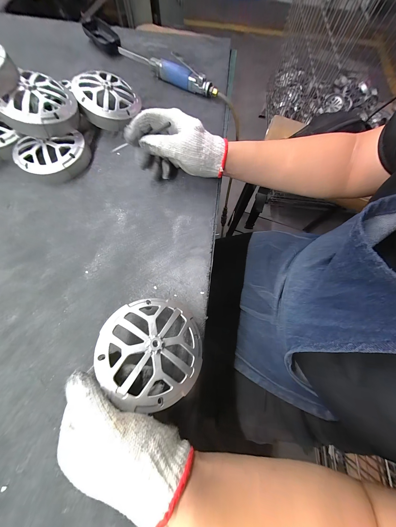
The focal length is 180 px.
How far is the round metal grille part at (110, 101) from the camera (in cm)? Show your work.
Opposite edges: (78, 74), (128, 124)
Real size ≈ 13.8 cm
Size in pixels = √((128 − 78)² + (124 − 74)²) = 71 px
Distance = focal length × real size / size in pixels = 180 × 13.8 / 71 = 35.0 cm
